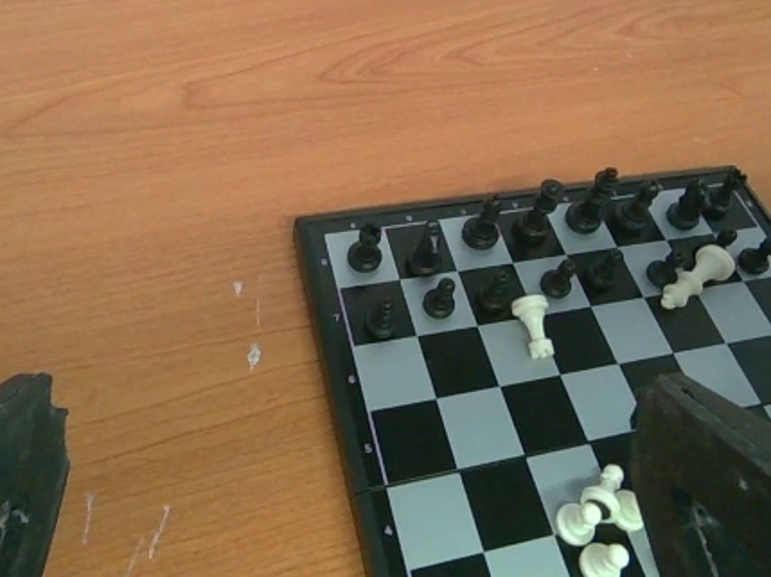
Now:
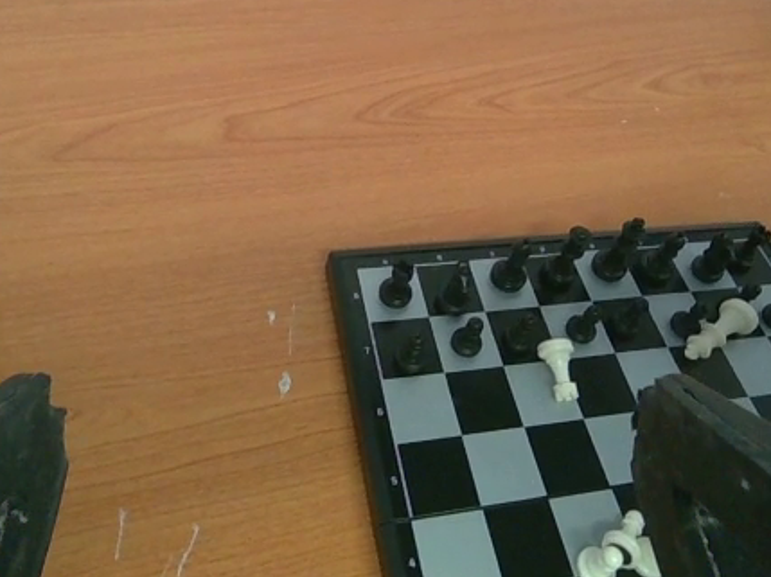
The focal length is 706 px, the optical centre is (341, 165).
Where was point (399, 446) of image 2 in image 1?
[373, 413]
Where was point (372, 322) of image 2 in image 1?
[342, 288]
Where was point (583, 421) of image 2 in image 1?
[559, 377]
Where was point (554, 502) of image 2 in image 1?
[532, 461]
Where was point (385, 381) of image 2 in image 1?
[356, 348]
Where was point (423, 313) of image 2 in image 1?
[393, 276]
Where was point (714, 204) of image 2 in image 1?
[689, 149]
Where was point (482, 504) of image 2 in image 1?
[458, 467]
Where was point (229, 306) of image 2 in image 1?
[193, 279]
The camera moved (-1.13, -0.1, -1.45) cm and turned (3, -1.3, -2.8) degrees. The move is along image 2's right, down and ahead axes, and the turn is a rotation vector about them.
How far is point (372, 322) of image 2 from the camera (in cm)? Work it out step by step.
Same point in image 1: (342, 288)
Lens distortion: small
With the camera's turn undone = (342, 288) rotated by (-3, 1.3, 2.8) degrees = (351, 327)
Shift in x = 351 - 372 = -21 px
Pixels from centre = 351 - 341 = 10 px
Depth = (focal length * move right - pixels from centre * move ahead) / shift = (706 * (-1.13) - 10 * (-1.45)) / (-21) = (-797.78 - (-14.5)) / (-21) = -783.28 / (-21) = 37.3 cm
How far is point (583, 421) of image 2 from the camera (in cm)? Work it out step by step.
Same point in image 1: (559, 377)
Lens distortion: small
With the camera's turn undone = (559, 377) rotated by (-3, 1.3, 2.8) degrees = (569, 431)
Shift in x = 569 - 583 = -14 px
Pixels from centre = 569 - 341 = 228 px
Depth = (focal length * move right - pixels from centre * move ahead) / shift = (706 * (-1.13) - 228 * (-1.45)) / (-14) = (-797.78 - (-330.6)) / (-14) = -467.18 / (-14) = 33.4 cm
